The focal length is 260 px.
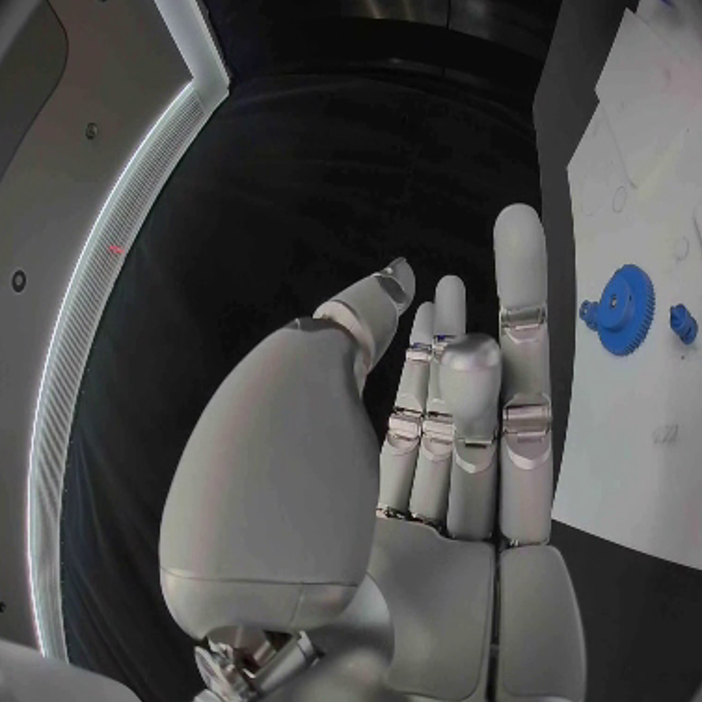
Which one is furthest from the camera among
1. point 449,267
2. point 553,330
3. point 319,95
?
point 319,95

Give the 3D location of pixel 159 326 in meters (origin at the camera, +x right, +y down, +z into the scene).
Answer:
(-0.634, -0.072, 0.698)

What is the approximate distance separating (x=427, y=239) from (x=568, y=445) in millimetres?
507

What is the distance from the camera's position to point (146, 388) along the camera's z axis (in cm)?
66.1

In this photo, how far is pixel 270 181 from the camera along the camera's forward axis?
740 millimetres

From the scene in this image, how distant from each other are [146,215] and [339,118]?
900 millimetres

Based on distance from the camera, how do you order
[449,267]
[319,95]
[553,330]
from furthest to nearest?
[319,95] > [449,267] > [553,330]

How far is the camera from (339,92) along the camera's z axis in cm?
81.0

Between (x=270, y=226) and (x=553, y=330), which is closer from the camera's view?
(x=553, y=330)

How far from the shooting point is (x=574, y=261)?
24.6 cm

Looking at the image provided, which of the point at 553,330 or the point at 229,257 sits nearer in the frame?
the point at 553,330

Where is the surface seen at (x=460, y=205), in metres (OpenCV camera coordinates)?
(0.300, -0.326, 0.619)

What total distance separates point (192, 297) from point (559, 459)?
2.921ft

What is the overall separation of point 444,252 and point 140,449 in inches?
39.85

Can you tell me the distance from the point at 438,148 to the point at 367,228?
349 millimetres

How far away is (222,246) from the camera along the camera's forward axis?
2.335 ft

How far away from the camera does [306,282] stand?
623 millimetres

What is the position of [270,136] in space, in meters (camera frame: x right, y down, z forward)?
(-0.305, -0.650, 0.808)

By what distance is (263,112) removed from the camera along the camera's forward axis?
0.869 m

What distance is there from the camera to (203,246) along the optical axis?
731 millimetres

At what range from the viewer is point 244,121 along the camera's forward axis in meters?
0.881

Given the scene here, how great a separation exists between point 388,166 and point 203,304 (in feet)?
2.061
